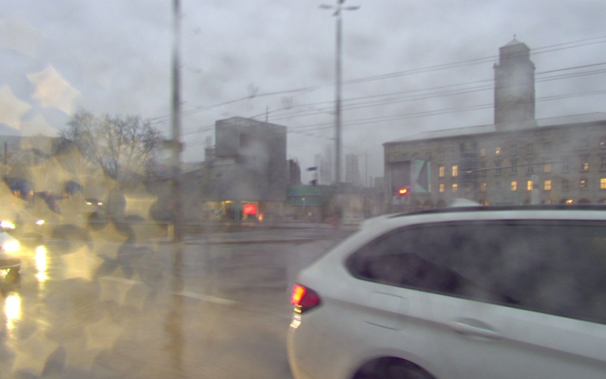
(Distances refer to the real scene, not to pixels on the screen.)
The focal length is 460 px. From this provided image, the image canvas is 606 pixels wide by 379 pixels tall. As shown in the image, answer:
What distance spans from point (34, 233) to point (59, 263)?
10245 millimetres

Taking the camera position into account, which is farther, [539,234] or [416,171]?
[416,171]

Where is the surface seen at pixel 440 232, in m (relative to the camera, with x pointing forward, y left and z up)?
(2.47, -0.75, -0.23)

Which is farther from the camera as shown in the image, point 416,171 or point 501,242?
point 416,171

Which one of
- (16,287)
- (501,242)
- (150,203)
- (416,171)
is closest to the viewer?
(501,242)

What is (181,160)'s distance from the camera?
19.4 metres

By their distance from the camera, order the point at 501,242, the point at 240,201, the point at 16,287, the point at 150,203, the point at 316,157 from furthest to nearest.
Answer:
1. the point at 150,203
2. the point at 240,201
3. the point at 316,157
4. the point at 16,287
5. the point at 501,242

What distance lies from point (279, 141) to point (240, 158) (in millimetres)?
6307

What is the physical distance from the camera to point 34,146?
29413 mm

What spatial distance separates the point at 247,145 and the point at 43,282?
53002mm

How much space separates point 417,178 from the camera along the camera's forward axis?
62.0m

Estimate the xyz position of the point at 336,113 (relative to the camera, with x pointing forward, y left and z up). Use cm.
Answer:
(2993, -223, 483)

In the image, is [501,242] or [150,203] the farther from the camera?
[150,203]

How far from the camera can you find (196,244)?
700 inches

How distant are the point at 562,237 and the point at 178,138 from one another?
18.5 m

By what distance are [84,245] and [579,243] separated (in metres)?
21.3

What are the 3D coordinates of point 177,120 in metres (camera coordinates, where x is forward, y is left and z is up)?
(19.33, 5.24, 2.82)

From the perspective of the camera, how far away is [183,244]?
18.4 meters

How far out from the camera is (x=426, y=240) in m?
2.51

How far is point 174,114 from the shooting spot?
1934 centimetres

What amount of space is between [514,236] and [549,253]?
0.17 m

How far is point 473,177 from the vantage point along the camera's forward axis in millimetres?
41870

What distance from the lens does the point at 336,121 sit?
29.8 m
